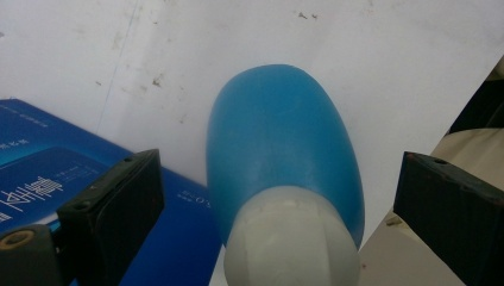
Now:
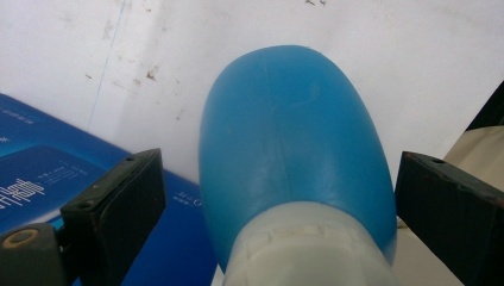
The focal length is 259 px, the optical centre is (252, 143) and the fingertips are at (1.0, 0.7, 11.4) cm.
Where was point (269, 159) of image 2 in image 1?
[262, 154]
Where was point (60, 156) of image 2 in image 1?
[74, 157]
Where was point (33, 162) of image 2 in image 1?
[51, 162]
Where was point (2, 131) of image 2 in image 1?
[21, 134]
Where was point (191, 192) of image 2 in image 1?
[194, 190]
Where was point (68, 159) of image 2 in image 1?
[81, 159]
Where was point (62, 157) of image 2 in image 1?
[76, 158]
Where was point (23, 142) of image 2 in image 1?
[40, 144]
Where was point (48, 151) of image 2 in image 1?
[63, 152]
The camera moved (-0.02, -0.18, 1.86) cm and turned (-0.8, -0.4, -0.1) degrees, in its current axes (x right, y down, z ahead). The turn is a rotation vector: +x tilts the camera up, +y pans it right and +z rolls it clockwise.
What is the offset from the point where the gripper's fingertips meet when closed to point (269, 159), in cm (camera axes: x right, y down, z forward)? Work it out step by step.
Match in image 1: (262, 154)
Lens distortion: small
Without the rotation = (262, 154) rotated by (0.8, 0.4, 0.1) degrees = (264, 150)
Disparity in y = 150 - 159 = -9 px, too small to triangulate
Depth: about 7.9 cm
Right of the camera = (x - centre x) * depth / focal length = (269 - 252) * 7.9 / 259 = 0.5 cm
Down from the camera = (y - centre y) * depth / focal length = (159 - 143) * 7.9 / 259 = 0.5 cm
Offset = (right, down, depth) - fingertips = (0.5, 0.5, 7.9) - (1.0, 0.7, 11.4) = (-0.5, -0.2, -3.5) cm
Between the fingers? maybe
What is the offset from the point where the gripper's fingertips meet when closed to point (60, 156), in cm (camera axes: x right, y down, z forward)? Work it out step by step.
Match in image 1: (74, 157)
Lens distortion: small
Without the rotation = (74, 157) rotated by (0.8, 0.4, 0.1) degrees = (77, 153)
Disparity in x = 77 - 60 = 17 px
Pixels from centre = 77 - 252 = -175 px
Depth = (focal length * move right - pixels from centre * move ahead) / disparity = (259 * (-0.02) - (-175) * 1.86) / 17 = (-5.18 - (-325.5)) / 17 = 320.32 / 17 = 18.8 cm
Right of the camera: about -14.1 cm
Down from the camera: about 1.0 cm
Offset = (right, down, depth) - fingertips = (-14.1, 1.0, 18.8) - (1.0, 0.7, 11.4) = (-15.1, 0.3, 7.4) cm
Between the fingers? no
